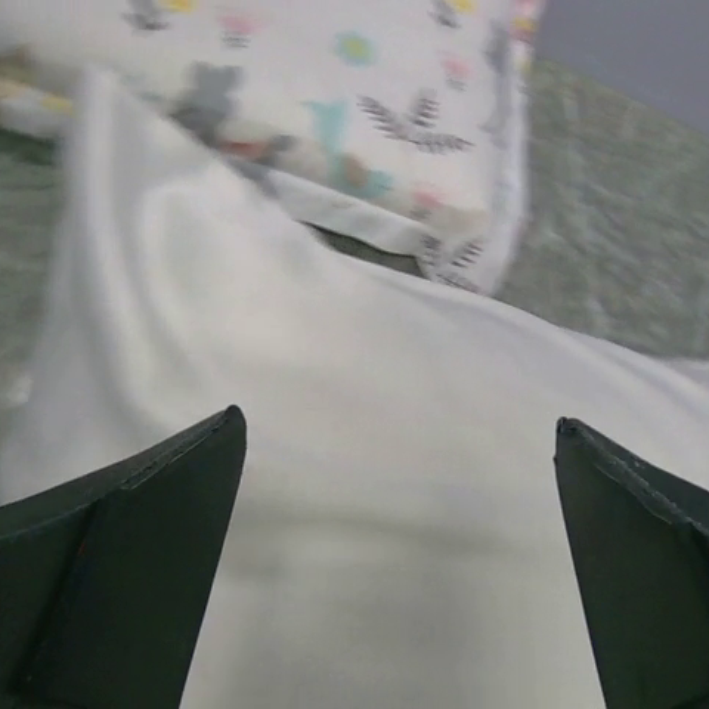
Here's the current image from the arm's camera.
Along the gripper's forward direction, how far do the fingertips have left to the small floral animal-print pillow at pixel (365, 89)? The small floral animal-print pillow at pixel (365, 89) is 291 mm ahead.
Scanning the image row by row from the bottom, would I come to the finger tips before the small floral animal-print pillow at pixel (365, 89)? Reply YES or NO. YES.
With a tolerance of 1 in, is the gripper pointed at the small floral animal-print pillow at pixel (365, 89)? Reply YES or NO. NO.
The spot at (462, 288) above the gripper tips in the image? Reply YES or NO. YES.
